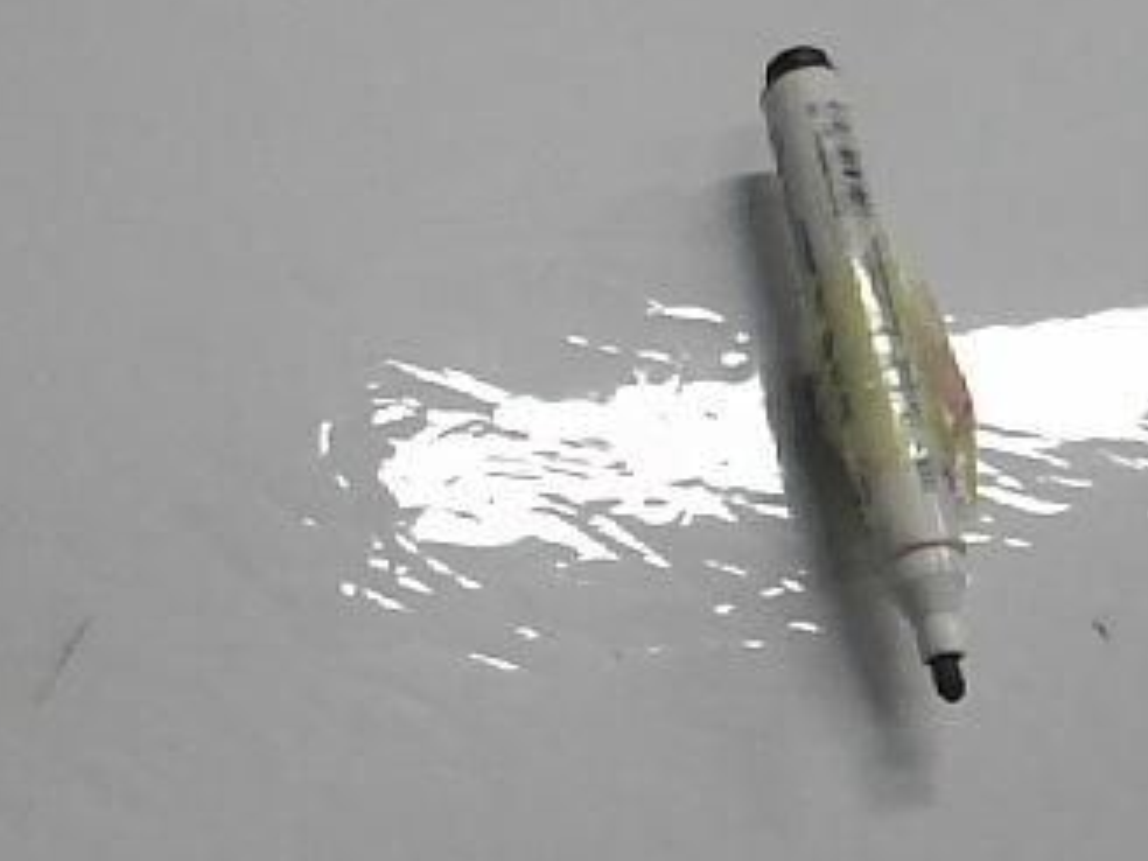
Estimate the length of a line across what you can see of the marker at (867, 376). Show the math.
Actual span ≈ 2.5 cm
Edges: (815, 395), (950, 348)
Span in pixels = √((950 - 815)² + (395 - 348)²) = 143 px
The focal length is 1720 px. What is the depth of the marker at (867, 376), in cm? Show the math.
Depth = focal length × actual span / span in pixels = 1720 × 2.5 / 143 = 30.1 cm
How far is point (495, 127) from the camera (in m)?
0.315
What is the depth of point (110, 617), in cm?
27.2
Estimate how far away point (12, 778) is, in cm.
26.0
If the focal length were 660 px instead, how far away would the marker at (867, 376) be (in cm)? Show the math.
Depth = focal length × actual span / span in pixels = 660 × 2.5 / 143 = 11.5 cm
